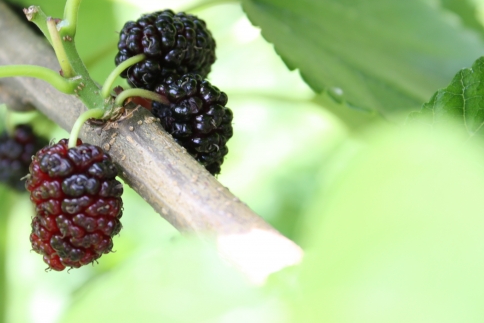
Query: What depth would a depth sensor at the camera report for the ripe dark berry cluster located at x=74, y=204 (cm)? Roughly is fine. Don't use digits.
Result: Sixteen centimetres.
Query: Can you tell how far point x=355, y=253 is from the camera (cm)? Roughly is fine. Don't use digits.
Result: Ten centimetres.
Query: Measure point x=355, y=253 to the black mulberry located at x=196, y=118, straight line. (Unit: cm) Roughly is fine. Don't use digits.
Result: Seven centimetres.
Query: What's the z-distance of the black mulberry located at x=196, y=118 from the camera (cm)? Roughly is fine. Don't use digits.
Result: Seventeen centimetres.
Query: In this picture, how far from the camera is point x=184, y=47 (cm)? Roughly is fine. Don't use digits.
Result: Eighteen centimetres.
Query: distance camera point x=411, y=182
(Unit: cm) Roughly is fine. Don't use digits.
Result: Ten centimetres.
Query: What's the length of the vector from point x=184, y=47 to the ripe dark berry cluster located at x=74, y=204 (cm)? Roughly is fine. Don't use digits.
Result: Four centimetres.
